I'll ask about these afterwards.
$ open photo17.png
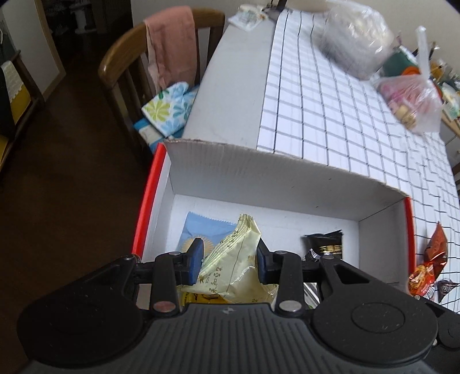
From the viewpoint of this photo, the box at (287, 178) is 201 mm away.
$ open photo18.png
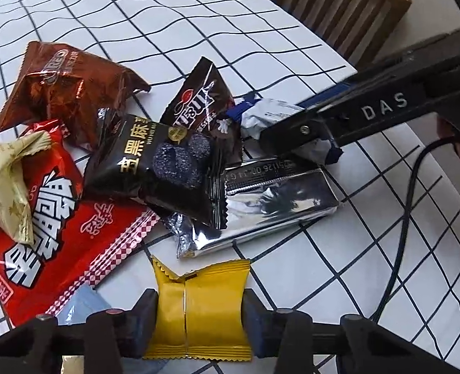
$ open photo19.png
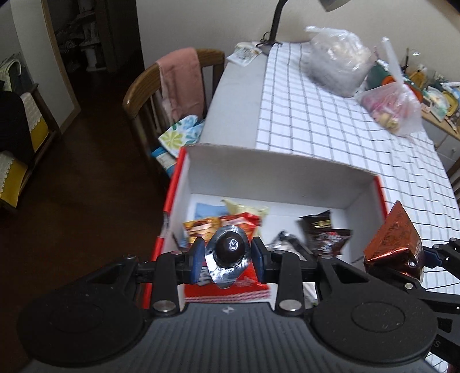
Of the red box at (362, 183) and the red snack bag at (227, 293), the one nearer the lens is the red snack bag.
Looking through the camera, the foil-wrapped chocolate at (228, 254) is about 145 mm away.
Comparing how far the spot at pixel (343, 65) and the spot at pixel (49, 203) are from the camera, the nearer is the spot at pixel (343, 65).
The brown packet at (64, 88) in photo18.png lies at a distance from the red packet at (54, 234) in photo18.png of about 86 mm.
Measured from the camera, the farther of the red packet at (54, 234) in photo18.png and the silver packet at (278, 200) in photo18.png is the silver packet.
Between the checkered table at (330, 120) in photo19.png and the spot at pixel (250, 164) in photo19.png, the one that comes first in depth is the spot at pixel (250, 164) in photo19.png.
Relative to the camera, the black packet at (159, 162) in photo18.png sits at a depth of 146 mm.
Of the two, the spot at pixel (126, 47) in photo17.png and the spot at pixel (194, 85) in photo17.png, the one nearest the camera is the spot at pixel (126, 47) in photo17.png.
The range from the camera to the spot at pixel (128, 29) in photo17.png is 1619 mm.
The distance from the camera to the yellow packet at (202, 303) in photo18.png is 134 mm.
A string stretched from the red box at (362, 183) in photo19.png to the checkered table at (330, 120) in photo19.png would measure 273 mm.
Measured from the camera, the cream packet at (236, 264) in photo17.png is 121 mm away.
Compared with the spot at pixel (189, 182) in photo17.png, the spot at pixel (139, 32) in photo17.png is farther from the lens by 149 mm.
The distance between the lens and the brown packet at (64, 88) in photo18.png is 160 mm.
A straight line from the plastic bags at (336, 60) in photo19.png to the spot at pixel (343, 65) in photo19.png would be 28 mm long.
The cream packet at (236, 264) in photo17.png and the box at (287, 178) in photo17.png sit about 111 mm from each other.
